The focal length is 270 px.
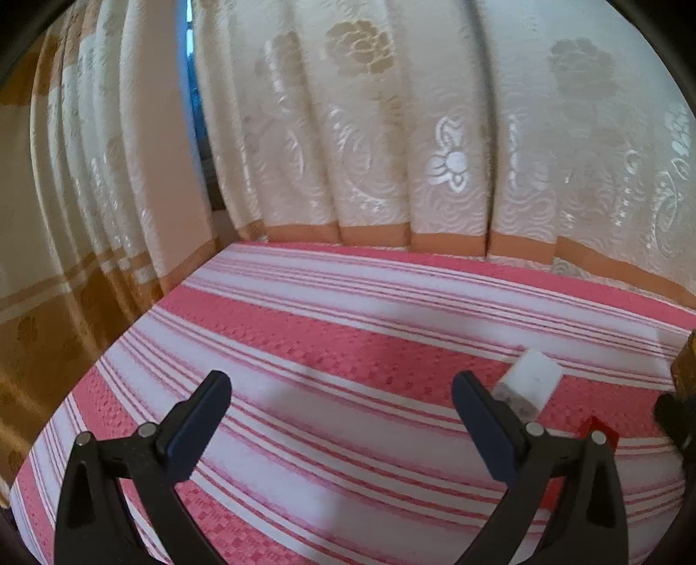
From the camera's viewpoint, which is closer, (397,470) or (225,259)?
(397,470)

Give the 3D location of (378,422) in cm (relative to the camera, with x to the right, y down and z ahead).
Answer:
(2.4, 7.8, 15.2)

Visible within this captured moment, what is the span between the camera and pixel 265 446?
144 millimetres

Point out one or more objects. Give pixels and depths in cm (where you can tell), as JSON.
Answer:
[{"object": "orange-banded drape", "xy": [52, 304]}, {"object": "red brick", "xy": [599, 425]}, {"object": "white charger plug", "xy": [529, 383], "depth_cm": 12.9}, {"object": "striped cloth", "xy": [326, 348], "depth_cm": 21.0}, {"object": "cream lace curtain", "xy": [435, 131]}]

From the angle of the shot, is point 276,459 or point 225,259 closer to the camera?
point 276,459

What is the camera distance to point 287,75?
0.732 ft

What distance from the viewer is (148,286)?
463mm

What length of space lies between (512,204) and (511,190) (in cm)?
1.7

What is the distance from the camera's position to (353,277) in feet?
0.944

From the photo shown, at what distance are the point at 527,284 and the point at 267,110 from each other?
1.197 feet

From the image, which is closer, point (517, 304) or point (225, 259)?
point (517, 304)

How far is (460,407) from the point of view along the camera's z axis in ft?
0.307

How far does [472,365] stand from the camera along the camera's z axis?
0.575ft

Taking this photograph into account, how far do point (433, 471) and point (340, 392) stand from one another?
0.270ft

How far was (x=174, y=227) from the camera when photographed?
1.032 ft

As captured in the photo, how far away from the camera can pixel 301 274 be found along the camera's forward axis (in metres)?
0.308

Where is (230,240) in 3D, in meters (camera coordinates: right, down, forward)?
(-0.193, -0.099, 0.431)

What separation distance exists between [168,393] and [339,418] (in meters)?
0.146
